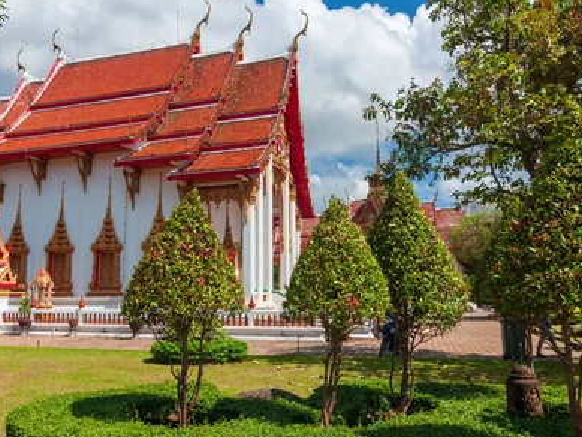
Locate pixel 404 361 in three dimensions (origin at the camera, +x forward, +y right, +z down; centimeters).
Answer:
(591, 125, 158)

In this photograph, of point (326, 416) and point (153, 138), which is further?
point (153, 138)

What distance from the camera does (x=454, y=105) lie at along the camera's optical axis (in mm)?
11126

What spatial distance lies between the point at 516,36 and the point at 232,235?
12279 mm

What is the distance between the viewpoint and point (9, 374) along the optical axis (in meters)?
9.23

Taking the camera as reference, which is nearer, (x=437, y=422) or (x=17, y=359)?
(x=437, y=422)

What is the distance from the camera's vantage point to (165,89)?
73.1 feet

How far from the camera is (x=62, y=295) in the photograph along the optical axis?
69.0 ft

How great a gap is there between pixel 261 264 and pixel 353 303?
14.5 metres

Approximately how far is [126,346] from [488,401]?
11013 millimetres

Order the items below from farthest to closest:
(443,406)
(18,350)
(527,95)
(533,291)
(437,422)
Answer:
(18,350) → (527,95) → (443,406) → (437,422) → (533,291)

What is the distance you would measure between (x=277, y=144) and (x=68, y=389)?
1433 centimetres

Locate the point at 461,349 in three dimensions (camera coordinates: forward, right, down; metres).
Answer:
(14.84, 4.67, 3.61)

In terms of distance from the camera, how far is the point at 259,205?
19435 mm

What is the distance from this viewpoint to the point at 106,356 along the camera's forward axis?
39.5ft

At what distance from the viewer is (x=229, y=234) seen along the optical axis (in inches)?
785

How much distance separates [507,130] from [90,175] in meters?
17.0

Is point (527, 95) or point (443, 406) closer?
point (443, 406)

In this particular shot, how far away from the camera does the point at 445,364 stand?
11.3 meters

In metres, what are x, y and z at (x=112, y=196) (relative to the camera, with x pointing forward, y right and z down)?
(21.33, -7.24, -0.87)

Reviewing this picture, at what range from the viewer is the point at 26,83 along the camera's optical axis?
26.1 meters

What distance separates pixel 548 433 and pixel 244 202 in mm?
15189

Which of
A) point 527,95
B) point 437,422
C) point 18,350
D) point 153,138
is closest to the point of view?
point 437,422
